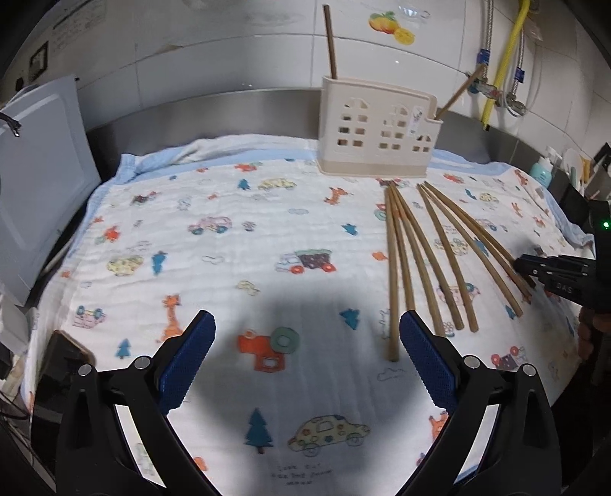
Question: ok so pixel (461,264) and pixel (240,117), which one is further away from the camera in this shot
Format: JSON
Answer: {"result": "pixel (240,117)"}

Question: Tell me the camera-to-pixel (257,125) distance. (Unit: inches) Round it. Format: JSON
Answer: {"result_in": 15}

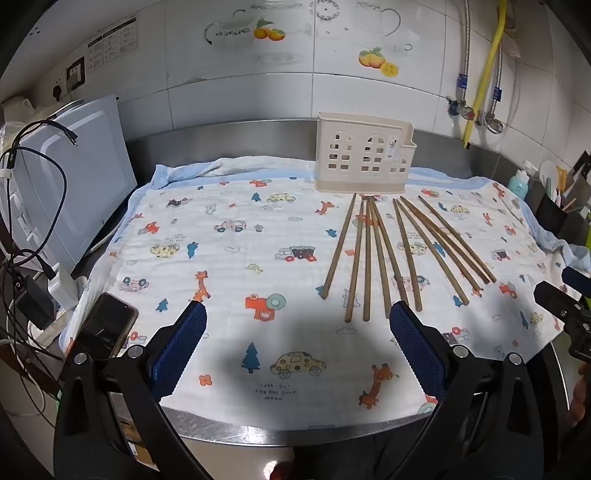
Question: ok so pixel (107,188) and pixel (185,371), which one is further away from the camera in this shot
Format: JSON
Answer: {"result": "pixel (107,188)"}

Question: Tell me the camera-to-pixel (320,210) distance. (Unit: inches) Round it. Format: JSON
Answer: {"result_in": 15}

